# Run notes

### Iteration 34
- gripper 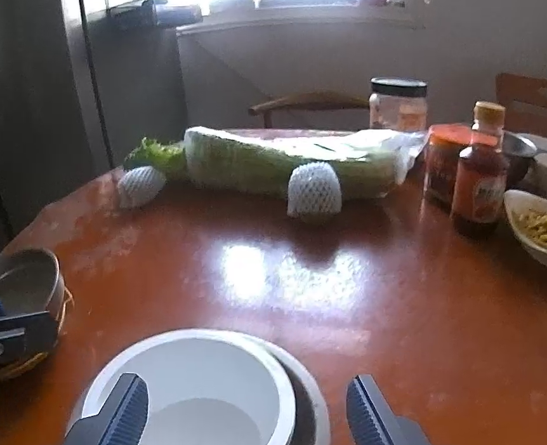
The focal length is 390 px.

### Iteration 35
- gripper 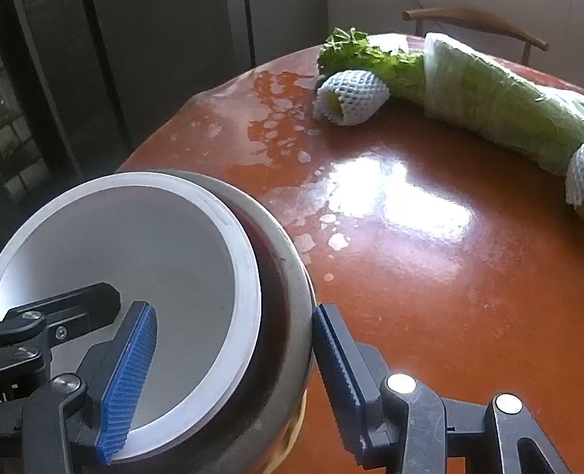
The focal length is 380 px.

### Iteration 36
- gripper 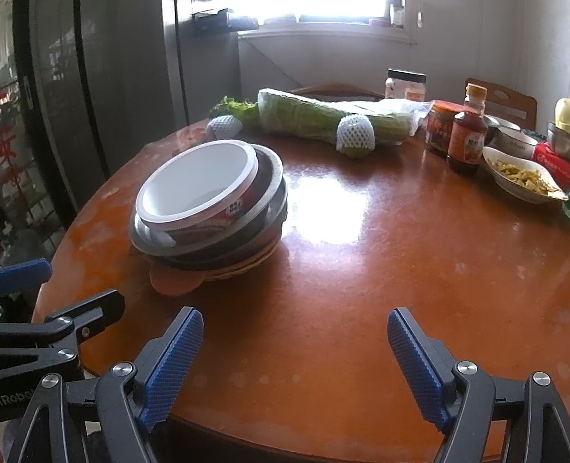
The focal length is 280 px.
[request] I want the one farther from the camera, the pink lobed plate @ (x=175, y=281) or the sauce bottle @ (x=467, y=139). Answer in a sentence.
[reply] Depth comparison of the pink lobed plate @ (x=175, y=281) and the sauce bottle @ (x=467, y=139): the farther is the sauce bottle.
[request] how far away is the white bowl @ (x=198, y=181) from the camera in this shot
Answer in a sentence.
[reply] The camera's distance to the white bowl @ (x=198, y=181) comes out to 27.0 cm.
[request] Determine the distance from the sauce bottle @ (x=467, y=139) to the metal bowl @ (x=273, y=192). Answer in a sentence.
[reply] The distance of the sauce bottle @ (x=467, y=139) from the metal bowl @ (x=273, y=192) is about 35.8 cm.
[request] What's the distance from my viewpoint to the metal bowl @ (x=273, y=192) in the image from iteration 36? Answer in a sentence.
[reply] The metal bowl @ (x=273, y=192) in the image from iteration 36 is at a depth of 20.9 cm.
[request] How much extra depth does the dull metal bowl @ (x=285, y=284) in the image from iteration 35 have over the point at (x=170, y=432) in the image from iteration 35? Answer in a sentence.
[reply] Measured from the camera, the dull metal bowl @ (x=285, y=284) in the image from iteration 35 sits behind the point at (x=170, y=432) in the image from iteration 35 by 3.5 cm.
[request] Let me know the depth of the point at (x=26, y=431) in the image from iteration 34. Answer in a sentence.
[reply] The picture puts the point at (x=26, y=431) in the image from iteration 34 at a depth of 21.4 cm.
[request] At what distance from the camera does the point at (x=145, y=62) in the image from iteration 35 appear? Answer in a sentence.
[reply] Along the camera's viewing axis, the point at (x=145, y=62) in the image from iteration 35 is 88.3 cm out.
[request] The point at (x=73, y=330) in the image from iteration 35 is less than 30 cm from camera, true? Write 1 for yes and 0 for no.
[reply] 1
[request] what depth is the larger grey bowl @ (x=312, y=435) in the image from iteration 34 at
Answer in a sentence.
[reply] Relative to the camera, the larger grey bowl @ (x=312, y=435) in the image from iteration 34 sits at a depth of 17.4 cm.
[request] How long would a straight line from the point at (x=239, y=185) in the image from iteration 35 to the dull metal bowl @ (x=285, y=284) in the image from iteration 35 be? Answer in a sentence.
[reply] The vector from the point at (x=239, y=185) in the image from iteration 35 to the dull metal bowl @ (x=285, y=284) in the image from iteration 35 has a length of 18.7 cm.
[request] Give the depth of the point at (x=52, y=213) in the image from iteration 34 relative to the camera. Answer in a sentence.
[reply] The point at (x=52, y=213) in the image from iteration 34 lies at roughly 54.5 cm from the camera.
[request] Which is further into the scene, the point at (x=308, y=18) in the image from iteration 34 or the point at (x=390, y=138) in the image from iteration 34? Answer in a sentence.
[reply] Between the point at (x=308, y=18) in the image from iteration 34 and the point at (x=390, y=138) in the image from iteration 34, the more distant from the lens is the point at (x=308, y=18) in the image from iteration 34.
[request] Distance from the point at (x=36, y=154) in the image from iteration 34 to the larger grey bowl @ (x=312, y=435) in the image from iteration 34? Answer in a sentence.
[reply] distance from the larger grey bowl @ (x=312, y=435) in the image from iteration 34 to the point at (x=36, y=154) in the image from iteration 34 is roughly 112.2 cm
